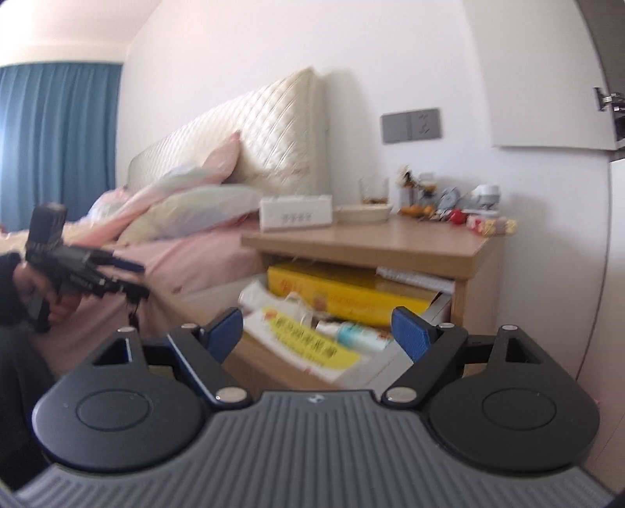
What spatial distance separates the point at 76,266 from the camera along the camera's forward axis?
0.861 ft

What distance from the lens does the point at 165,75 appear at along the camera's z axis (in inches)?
62.88

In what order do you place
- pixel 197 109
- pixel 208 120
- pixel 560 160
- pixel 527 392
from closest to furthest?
pixel 527 392 → pixel 560 160 → pixel 208 120 → pixel 197 109

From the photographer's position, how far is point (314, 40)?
0.867m

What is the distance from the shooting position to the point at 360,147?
0.856 metres

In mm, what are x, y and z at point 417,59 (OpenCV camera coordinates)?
(288, -526, 681)

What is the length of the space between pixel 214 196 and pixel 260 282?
0.983 ft

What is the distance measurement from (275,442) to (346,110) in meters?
0.942

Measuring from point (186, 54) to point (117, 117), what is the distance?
1823mm

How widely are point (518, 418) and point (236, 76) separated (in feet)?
4.644

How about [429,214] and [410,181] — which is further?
[410,181]

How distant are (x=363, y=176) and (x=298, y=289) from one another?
52.5cm

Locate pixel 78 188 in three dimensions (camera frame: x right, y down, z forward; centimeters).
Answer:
(-254.1, -56.7, 227.1)

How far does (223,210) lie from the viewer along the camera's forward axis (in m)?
0.682

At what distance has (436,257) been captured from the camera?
0.292 m

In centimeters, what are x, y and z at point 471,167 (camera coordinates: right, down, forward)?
(40.3, -19.5, 66.7)

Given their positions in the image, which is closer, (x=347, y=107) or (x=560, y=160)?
(x=560, y=160)

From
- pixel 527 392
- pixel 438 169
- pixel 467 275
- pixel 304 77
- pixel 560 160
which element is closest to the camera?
pixel 527 392

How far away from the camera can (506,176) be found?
61.1 cm

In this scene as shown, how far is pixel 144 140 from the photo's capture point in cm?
192.3

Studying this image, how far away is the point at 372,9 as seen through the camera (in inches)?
27.97

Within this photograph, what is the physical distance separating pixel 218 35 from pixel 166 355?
1.638m

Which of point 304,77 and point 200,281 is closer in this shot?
point 200,281
